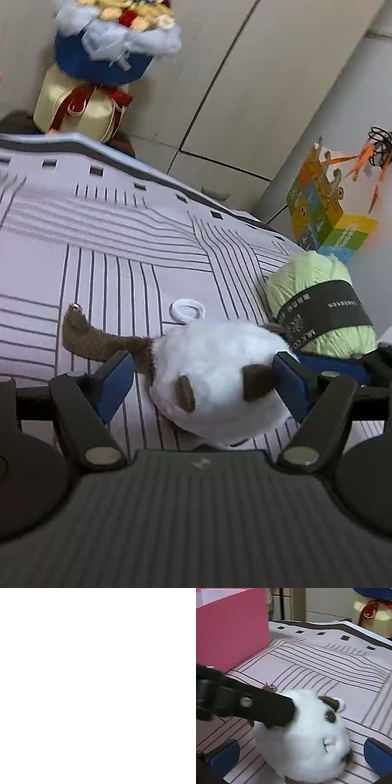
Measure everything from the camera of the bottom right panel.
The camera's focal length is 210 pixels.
> Is the cloth-covered worktop near (332, 656) at less than 9.7 in from the camera? (yes/no)
No
> Checking: how far is the surface at (272, 732) from my camera right now (inches)?
About 6 in
> For this image, determine the depth of the surface at (231, 753). In inches, please.
About 4 in
> How far does the cloth-covered worktop near (332, 656) sit from the surface at (272, 732) (inches)?
About 8 in
> Find the distance between the surface at (278, 669) and the camera. In inches, please.
About 12 in
